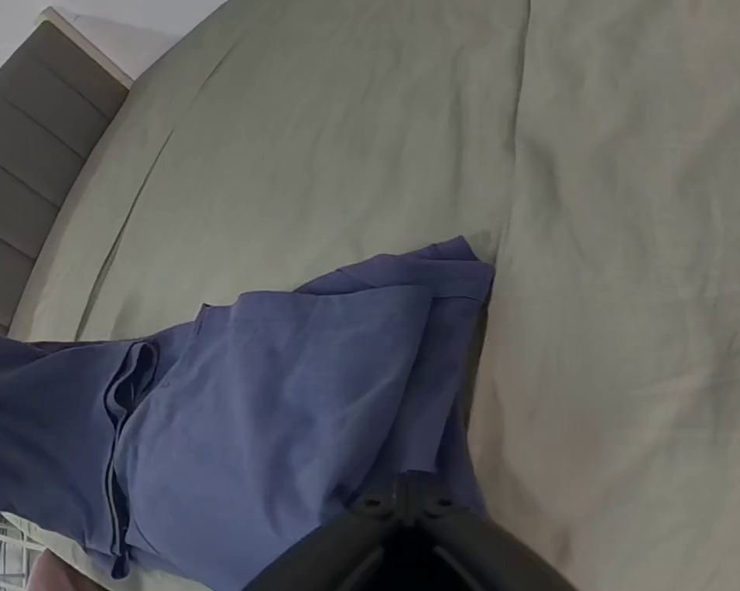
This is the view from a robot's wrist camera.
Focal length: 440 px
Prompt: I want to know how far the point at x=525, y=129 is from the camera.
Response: 0.226 m

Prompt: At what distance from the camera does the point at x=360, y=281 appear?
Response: 0.221 m

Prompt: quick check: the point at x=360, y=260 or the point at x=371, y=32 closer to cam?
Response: the point at x=360, y=260

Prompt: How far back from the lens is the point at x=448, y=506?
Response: 0.086 m

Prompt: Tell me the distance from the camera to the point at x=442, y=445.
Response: 0.174 m

